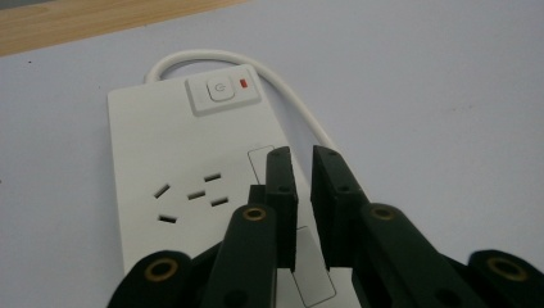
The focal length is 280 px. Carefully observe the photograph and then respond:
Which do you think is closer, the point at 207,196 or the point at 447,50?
the point at 207,196

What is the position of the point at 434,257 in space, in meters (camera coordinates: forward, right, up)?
(0.056, 0.033, -0.021)

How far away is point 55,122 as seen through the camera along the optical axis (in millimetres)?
170

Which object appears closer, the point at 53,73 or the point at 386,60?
the point at 53,73

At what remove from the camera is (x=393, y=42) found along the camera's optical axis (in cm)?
23.5

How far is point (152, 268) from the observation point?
0.189 feet

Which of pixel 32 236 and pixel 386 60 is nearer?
pixel 32 236

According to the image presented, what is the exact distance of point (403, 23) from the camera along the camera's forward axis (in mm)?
250

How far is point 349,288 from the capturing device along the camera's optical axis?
4.37 inches

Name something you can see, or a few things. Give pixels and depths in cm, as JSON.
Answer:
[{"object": "power button", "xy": [221, 91], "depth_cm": 15.6}, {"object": "white power strip", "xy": [180, 154], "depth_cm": 13.7}]

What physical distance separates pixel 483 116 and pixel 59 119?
11.24 inches

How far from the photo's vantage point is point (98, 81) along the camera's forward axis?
0.622ft

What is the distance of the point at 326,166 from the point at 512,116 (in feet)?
0.644

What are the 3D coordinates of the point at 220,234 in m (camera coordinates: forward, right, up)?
(0.119, -0.022, -0.034)

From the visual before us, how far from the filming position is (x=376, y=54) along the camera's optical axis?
0.225 m

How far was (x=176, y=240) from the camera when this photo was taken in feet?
0.381

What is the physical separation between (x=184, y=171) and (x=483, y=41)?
27.7 cm

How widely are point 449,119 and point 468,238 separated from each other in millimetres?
84
